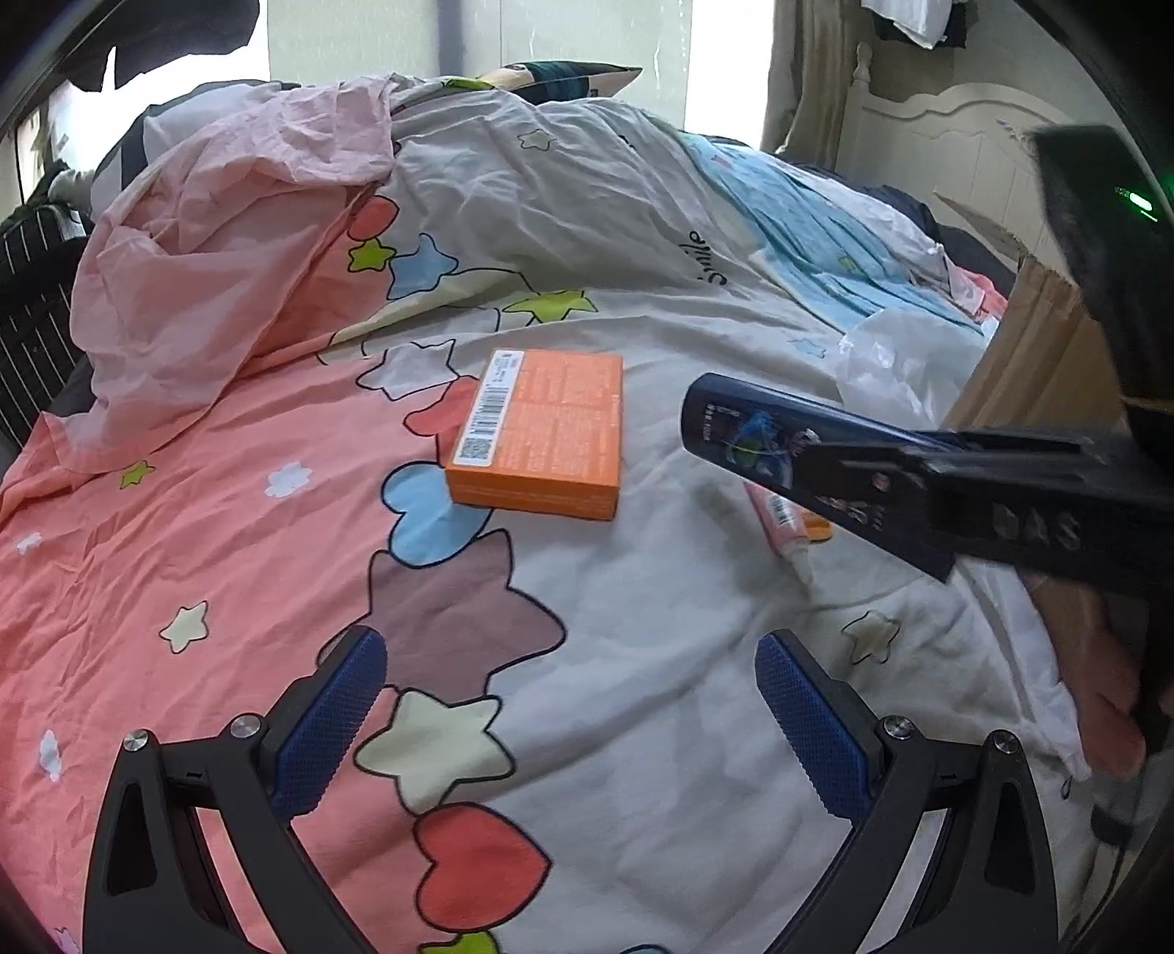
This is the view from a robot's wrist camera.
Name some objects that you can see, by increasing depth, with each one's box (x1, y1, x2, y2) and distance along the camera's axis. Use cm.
orange box: [445, 349, 623, 520], 20.5 cm
clear plastic bag: [835, 309, 988, 430], 26.7 cm
blue blanket: [681, 133, 978, 333], 44.6 cm

